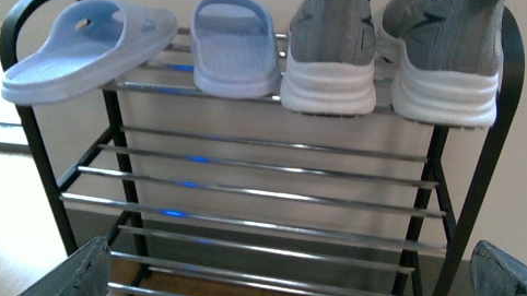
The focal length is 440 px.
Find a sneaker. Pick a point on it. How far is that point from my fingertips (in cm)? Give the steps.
Where the fingertips would meet: at (289, 252), depth ~ 10.0 cm
Sneaker: at (328, 75), depth ~ 32.6 cm
Ahead = object depth - fingertip depth = 32.6 - 10.0 = 22.6 cm
Right of the fingertips ~ 4.7 cm
Down from the fingertips ~ -8.2 cm
Total distance = sqrt(ahead**2 + right**2 + down**2) = sqrt(22.6**2 + 4.7**2 + (-8.2)**2) = 24.5 cm
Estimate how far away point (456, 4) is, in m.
0.282
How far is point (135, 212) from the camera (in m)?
0.732
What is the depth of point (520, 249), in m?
0.640
